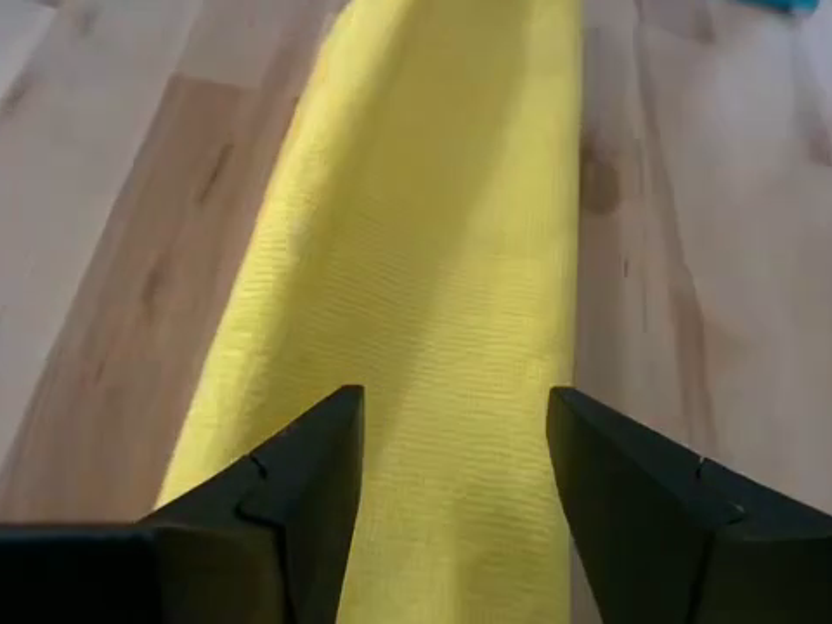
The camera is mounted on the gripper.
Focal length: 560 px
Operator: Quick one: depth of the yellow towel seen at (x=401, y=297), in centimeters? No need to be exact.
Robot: 14
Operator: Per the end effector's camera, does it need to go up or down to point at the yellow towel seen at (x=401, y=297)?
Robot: up
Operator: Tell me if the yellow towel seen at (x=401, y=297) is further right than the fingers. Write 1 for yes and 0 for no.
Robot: 0
